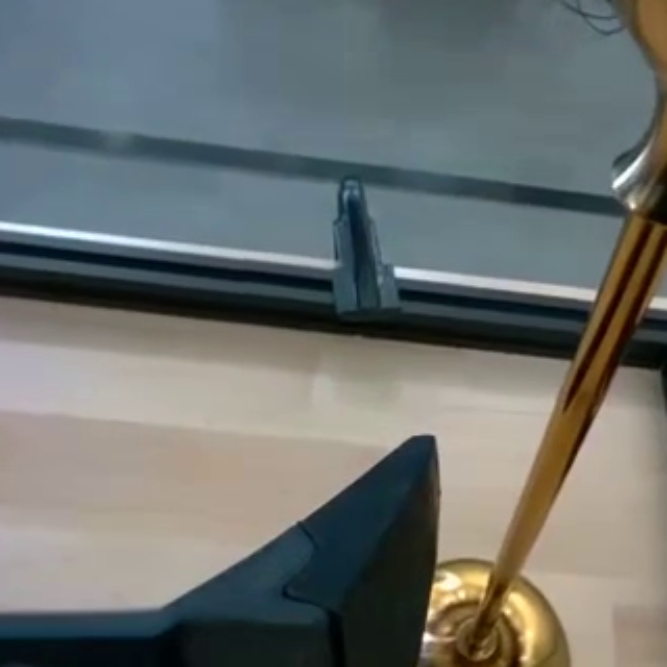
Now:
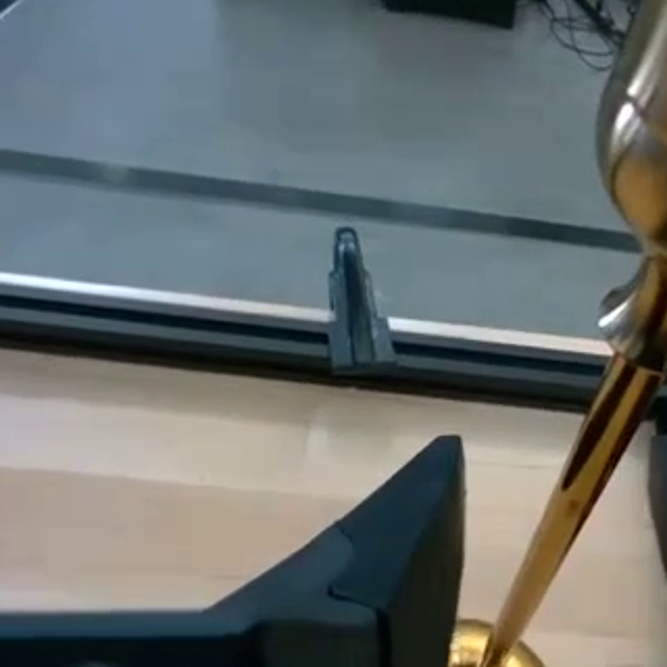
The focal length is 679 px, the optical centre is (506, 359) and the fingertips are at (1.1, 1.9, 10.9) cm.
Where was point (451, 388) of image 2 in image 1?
[456, 336]
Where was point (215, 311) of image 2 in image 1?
[217, 259]
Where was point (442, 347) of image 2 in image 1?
[448, 294]
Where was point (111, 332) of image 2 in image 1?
[112, 279]
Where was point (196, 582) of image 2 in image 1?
[205, 525]
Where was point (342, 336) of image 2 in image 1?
[347, 283]
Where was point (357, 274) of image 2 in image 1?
[362, 221]
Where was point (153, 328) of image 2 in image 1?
[154, 275]
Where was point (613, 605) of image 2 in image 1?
[616, 549]
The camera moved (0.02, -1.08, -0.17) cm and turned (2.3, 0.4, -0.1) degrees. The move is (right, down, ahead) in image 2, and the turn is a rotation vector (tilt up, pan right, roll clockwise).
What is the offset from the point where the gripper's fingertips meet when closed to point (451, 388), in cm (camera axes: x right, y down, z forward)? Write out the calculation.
In image 1: (456, 336)
Lens distortion: small
With the camera's turn undone = (456, 336) rotated by (-2.3, -0.4, 0.1) degrees = (451, 363)
Shift in y = 363 - 388 = -25 px
Pixels from centre = 363 - 359 = 4 px
Depth = (focal length · move down - pixels from centre · move ahead) / shift = (679 · (-1.08) - 4 · (-0.17)) / (-25) = (-733.32 - (-0.68)) / (-25) = -732.64 / (-25) = 29.3 cm
Right of the camera = (x - centre x) · depth / focal length = (451 - 506) · 29.3 / 679 = -2.4 cm
Down from the camera = (y - centre y) · depth / focal length = (388 - 359) · 29.3 / 679 = 1.3 cm
Offset = (right, down, depth) - fingertips = (-2.4, 1.3, 29.3) - (1.1, 1.9, 10.9) = (-3.5, -0.6, 18.4) cm
Would the fingertips close on that exact spot? no
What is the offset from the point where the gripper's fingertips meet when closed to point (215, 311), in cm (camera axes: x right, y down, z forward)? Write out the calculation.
In image 1: (217, 259)
Lens distortion: small
With the camera's turn undone = (217, 259) rotated by (-2.3, -0.4, 0.1) degrees = (213, 286)
Shift in y = 286 - 311 = -25 px
Pixels from centre = 286 - 359 = -73 px
Depth = (focal length · move down - pixels from centre · move ahead) / shift = (679 · (-1.08) - (-73) · (-0.17)) / (-25) = (-733.32 - 12.41) / (-25) = -745.73 / (-25) = 29.8 cm
Right of the camera = (x - centre x) · depth / focal length = (215 - 506) · 29.8 / 679 = -12.8 cm
Down from the camera = (y - centre y) · depth / focal length = (311 - 359) · 29.8 / 679 = -2.1 cm
Offset = (right, down, depth) - fingertips = (-12.8, -2.1, 29.8) - (1.1, 1.9, 10.9) = (-13.9, -4.0, 18.9) cm
Would the fingertips close on that exact spot? no
